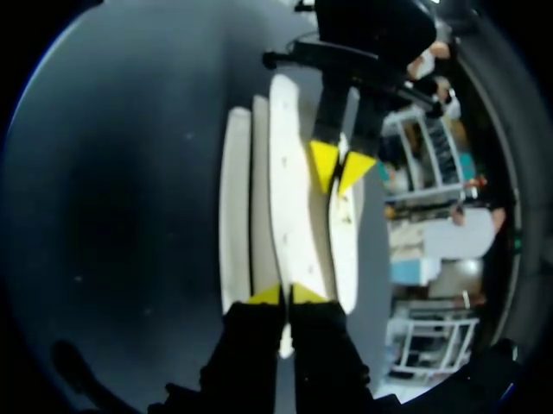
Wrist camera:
How far is the bag located at (289,198) from me, looking through this camera in cm? A rough figure will do.
Estimated at 13cm.

How far is the spot at pixel (237,63) from me, looking through this camera in cm? A rough figure will do.
Estimated at 16cm.

How far is the spot at pixel (425,321) from me, looking through this camera in cm? A rough figure will do.
Estimated at 198cm.

How far is the spot at pixel (335,240) from me, looking through this camera in cm? A rough figure will do.
Estimated at 15cm.

How far is the spot at pixel (402,165) from me, looking through this camera in cm? A rough figure will do.
Estimated at 225cm.

